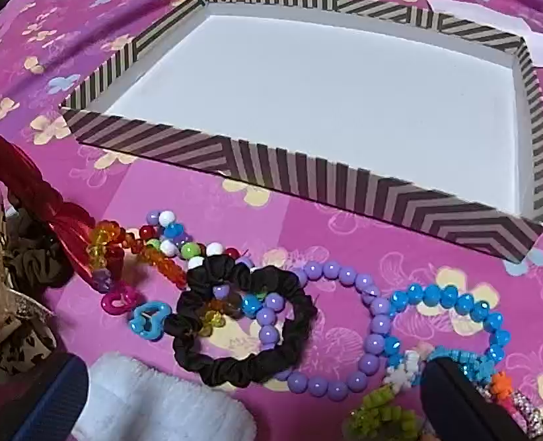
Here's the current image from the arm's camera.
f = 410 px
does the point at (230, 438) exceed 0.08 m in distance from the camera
yes
